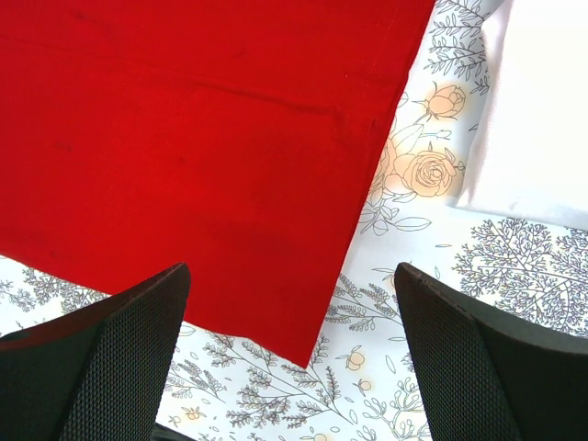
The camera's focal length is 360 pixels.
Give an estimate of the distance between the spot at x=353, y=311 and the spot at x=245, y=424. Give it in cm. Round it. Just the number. 12
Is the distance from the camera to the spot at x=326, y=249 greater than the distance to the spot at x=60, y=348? Yes
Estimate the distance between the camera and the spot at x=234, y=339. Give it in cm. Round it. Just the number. 25
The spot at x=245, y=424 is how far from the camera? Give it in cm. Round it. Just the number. 26
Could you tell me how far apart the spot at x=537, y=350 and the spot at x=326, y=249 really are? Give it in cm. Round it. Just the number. 16
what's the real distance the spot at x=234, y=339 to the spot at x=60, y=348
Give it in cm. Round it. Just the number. 19
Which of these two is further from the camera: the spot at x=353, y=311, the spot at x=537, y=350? spot at x=353, y=311
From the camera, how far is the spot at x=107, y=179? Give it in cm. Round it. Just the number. 24
